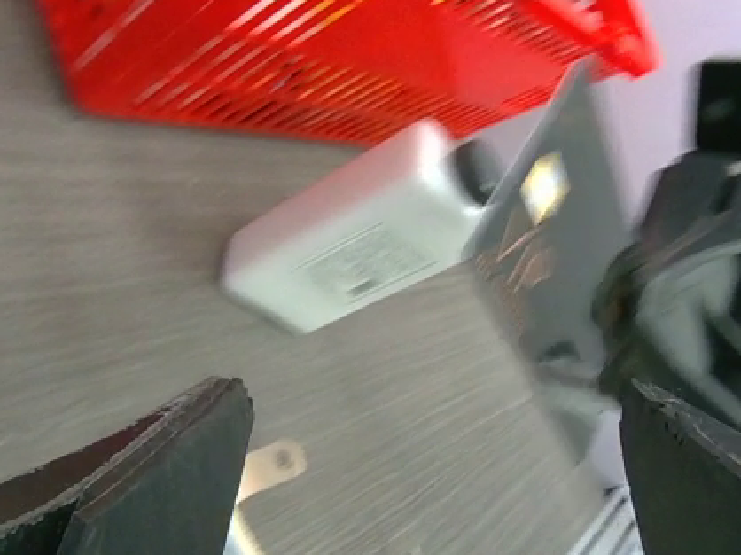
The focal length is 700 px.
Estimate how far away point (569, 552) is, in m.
0.681
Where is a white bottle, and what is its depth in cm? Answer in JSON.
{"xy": [389, 220], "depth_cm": 37.3}
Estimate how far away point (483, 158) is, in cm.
36.5
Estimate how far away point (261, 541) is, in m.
0.385
